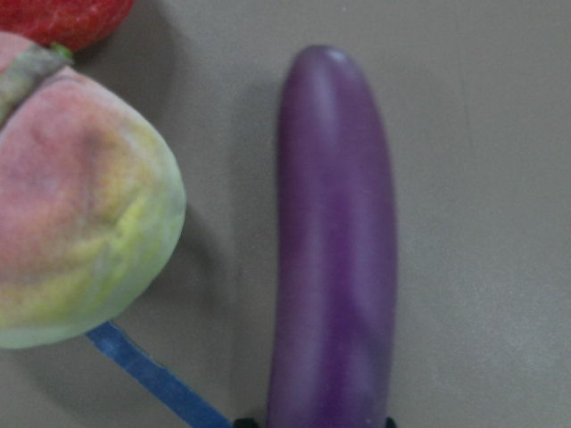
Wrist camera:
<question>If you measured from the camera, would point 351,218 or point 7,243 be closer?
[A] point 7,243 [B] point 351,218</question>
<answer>A</answer>
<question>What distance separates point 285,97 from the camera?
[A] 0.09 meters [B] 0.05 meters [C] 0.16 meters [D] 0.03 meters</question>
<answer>C</answer>
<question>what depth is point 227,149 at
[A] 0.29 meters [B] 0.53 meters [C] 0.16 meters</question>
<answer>C</answer>
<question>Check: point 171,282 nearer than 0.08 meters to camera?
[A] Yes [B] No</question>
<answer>B</answer>
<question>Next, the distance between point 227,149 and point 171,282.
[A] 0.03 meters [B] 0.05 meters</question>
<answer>B</answer>
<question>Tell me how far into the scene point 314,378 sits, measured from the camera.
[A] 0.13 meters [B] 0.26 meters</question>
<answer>A</answer>
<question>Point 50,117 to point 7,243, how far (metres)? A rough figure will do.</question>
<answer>0.03 meters</answer>
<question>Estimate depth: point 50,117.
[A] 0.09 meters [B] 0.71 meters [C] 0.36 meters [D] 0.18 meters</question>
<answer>A</answer>
